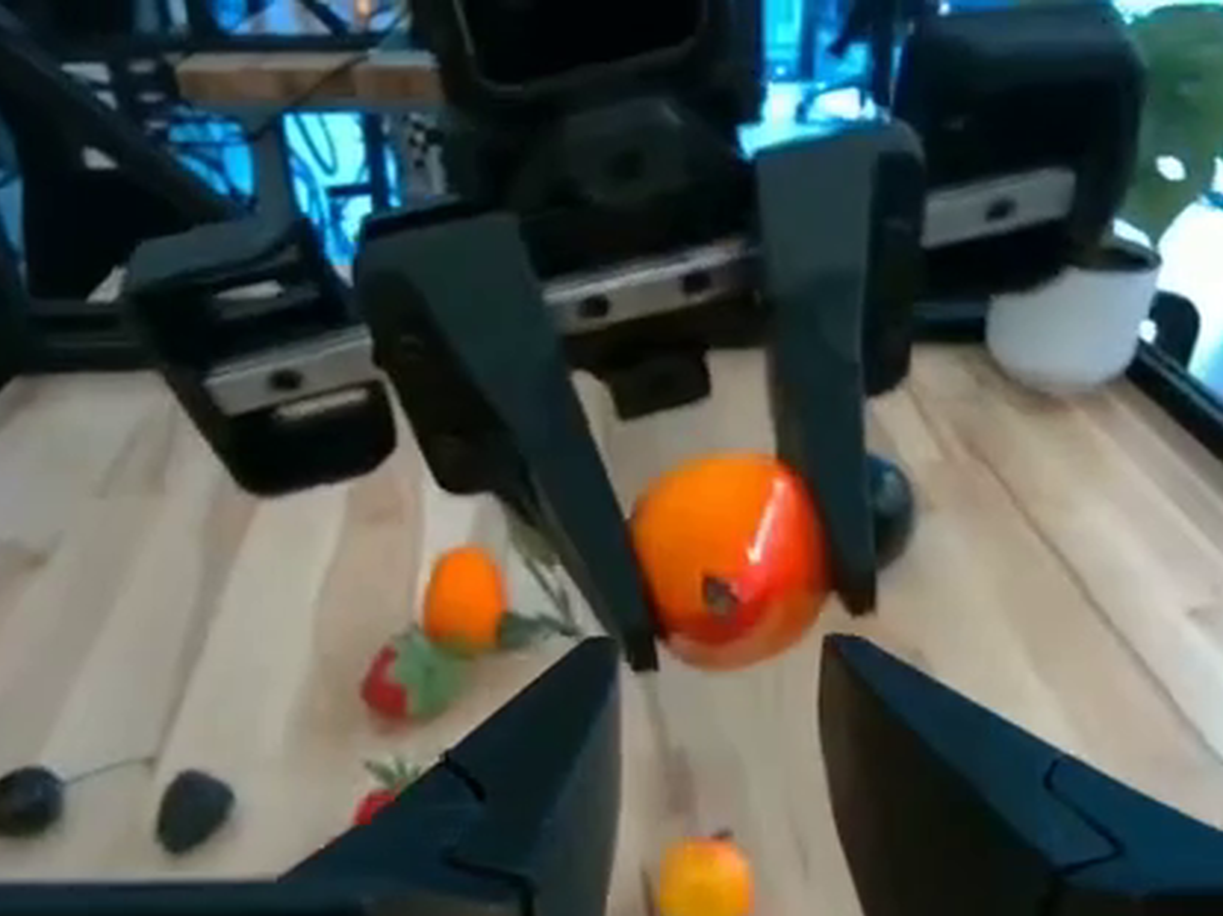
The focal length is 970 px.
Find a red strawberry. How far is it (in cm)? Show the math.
Position in the image: (414, 675)
Edges: (374, 657), (447, 706)
Size in pixels = √((447 − 374)² + (706 − 657)²) = 88 px
Real size ≈ 3.4 cm
Distance = focal length × real size ÷ size in pixels = 970 × 3.4 ÷ 88 = 37.5 cm
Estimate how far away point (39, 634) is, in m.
0.413
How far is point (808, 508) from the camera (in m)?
0.136
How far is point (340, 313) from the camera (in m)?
0.184
